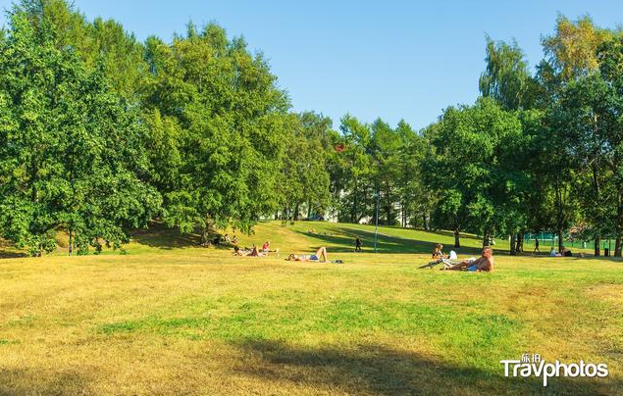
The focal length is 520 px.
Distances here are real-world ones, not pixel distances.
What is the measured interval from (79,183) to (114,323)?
20.6m

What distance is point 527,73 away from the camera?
194 ft

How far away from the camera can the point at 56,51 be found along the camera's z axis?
31.3 metres

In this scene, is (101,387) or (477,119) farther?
(477,119)

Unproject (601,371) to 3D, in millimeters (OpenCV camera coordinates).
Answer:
(4807, 2867, 8539)

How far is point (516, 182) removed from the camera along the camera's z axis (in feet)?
145

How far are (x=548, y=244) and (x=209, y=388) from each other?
81464mm

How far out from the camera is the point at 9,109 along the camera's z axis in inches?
1079

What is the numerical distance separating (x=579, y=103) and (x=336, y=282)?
32.5 metres

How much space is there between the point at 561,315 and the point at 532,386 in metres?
5.15

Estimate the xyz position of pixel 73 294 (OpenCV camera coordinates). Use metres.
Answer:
(-7.04, 2.85, 15.21)

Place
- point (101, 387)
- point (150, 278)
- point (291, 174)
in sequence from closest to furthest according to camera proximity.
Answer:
point (101, 387) < point (150, 278) < point (291, 174)

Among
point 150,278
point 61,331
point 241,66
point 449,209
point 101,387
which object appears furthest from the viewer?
point 241,66

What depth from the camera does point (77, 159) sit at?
30.9 metres

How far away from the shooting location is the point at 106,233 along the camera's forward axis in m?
32.1

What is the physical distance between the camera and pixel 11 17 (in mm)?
30191

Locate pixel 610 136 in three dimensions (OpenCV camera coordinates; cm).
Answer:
(2372, -486, 4086)

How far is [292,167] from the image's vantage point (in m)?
75.8

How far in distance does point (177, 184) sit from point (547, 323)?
36.9 metres

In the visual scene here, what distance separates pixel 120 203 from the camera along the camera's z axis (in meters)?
33.1

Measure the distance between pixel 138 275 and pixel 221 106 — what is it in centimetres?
3400

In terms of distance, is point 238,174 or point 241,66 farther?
point 241,66

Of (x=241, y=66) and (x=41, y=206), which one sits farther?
(x=241, y=66)
